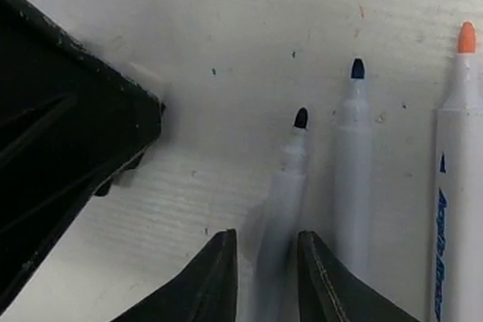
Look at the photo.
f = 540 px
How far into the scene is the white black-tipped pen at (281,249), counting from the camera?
15.1 cm
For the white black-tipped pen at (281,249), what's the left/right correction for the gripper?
right by 0.4 cm
